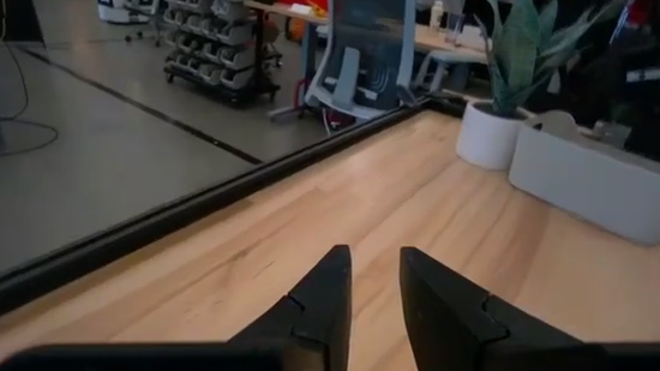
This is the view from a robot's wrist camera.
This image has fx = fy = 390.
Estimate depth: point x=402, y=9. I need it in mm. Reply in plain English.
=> The camera is separated from point x=402, y=9 by 1582 millimetres.
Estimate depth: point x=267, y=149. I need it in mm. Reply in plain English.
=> The camera is separated from point x=267, y=149 by 2663 millimetres.
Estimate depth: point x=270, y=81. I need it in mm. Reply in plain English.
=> The camera is separated from point x=270, y=81 by 3468 millimetres.
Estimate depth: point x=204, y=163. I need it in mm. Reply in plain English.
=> The camera is separated from point x=204, y=163 by 2362 millimetres.
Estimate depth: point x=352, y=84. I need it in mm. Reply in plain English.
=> The camera is separated from point x=352, y=84 by 1847 millimetres.
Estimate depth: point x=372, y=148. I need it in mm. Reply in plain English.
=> The camera is separated from point x=372, y=148 by 578 millimetres.
